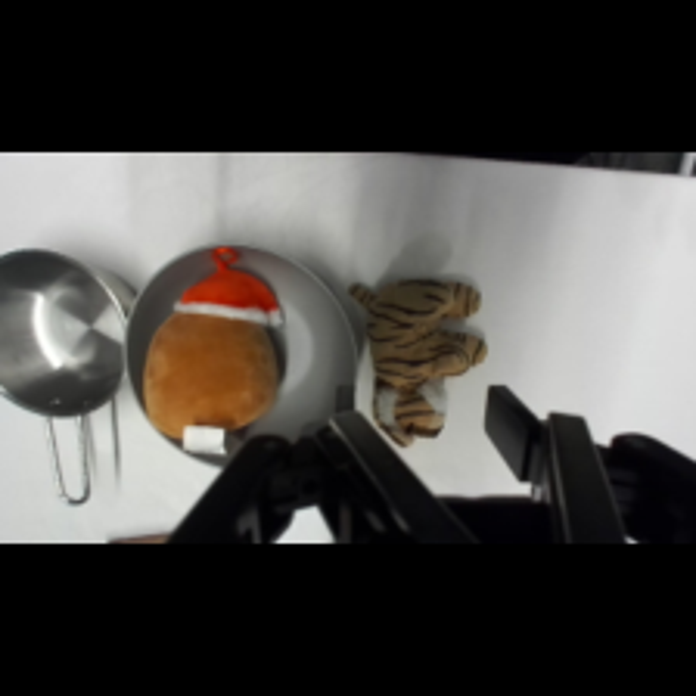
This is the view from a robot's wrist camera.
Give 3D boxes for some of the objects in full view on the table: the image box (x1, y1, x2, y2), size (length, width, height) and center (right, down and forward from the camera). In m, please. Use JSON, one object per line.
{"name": "tiger plush toy", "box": [351, 280, 488, 447], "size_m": [0.124, 0.100, 0.069], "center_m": [0.063, 0.007, 0.301]}

